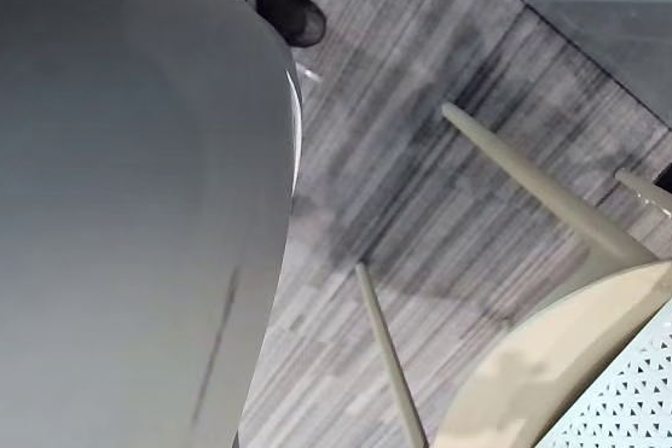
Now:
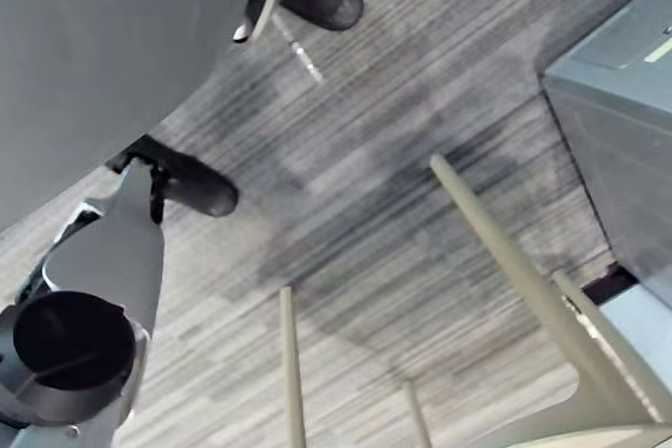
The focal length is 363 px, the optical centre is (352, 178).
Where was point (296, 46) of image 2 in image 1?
hidden
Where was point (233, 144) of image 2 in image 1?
hidden
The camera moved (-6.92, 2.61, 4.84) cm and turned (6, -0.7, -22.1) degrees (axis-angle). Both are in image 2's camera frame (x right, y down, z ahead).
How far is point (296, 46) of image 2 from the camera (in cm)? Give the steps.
Same point in image 1: hidden, so can't triangulate
Estimated depth ~ 58.3 cm
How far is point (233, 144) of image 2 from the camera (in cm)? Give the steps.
Same point in image 1: hidden, so can't triangulate
Estimated depth ~ 64.5 cm
